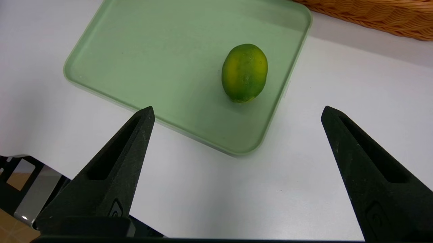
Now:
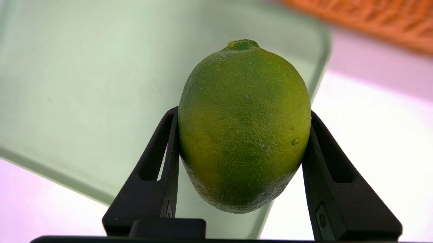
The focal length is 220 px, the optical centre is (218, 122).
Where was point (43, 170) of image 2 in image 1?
[109, 97]
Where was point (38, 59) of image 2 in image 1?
[122, 29]
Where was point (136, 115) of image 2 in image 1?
[183, 62]
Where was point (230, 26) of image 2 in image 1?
[251, 11]
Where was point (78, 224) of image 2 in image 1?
hidden
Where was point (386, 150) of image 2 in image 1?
[356, 85]
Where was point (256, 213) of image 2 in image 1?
[263, 127]
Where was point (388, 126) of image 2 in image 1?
[357, 70]
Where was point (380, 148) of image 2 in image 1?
[352, 84]
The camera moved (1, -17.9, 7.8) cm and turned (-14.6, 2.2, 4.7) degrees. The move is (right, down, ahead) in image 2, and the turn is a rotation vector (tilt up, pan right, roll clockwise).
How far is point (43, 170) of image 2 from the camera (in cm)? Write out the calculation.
In image 1: (109, 97)
Lens distortion: small
Without the rotation = (109, 97) rotated by (14.6, -2.2, -4.7) degrees = (87, 47)
Shift in y = 47 - 170 = -123 px
Pixels from centre = 47 - 122 = -75 px
Depth = (focal length * move down - pixels from centre * move ahead) / shift = (220 * (-17.9) - (-75) * 7.8) / (-123) = (-3938 - (-585)) / (-123) = -3353 / (-123) = 27.3 cm
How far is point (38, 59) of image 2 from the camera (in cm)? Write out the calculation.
In image 1: (122, 29)
Lens distortion: small
Without the rotation = (122, 29) rotated by (14.6, -2.2, -4.7) degrees = (84, -39)
Shift in y = -39 - 59 = -98 px
Pixels from centre = -39 - 122 = -161 px
Depth = (focal length * move down - pixels from centre * move ahead) / shift = (220 * (-17.9) - (-161) * 7.8) / (-98) = (-3938 - (-1255.8)) / (-98) = -2682.2 / (-98) = 27.4 cm
